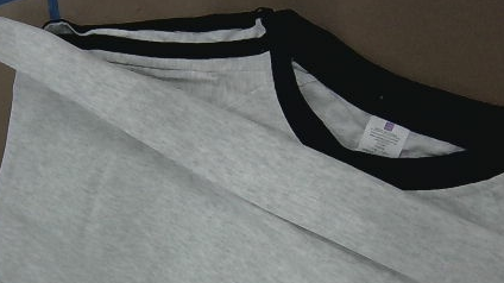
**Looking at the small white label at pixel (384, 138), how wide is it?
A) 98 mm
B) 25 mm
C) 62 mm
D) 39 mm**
B) 25 mm

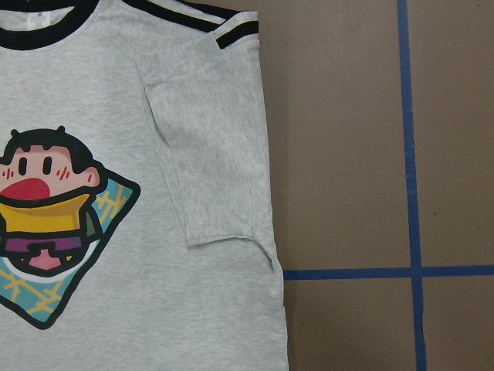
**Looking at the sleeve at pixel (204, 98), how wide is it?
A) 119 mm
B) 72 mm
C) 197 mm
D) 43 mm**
A) 119 mm

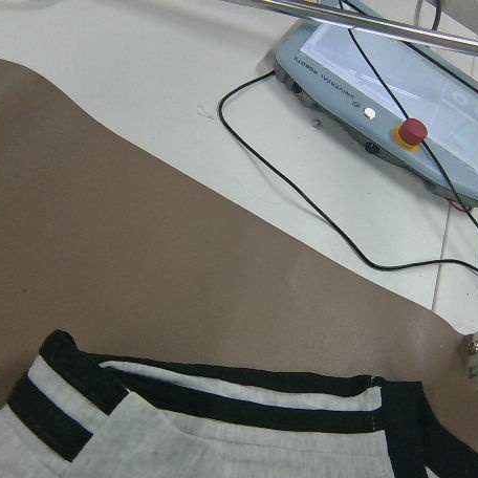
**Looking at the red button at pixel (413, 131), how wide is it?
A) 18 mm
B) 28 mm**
B) 28 mm

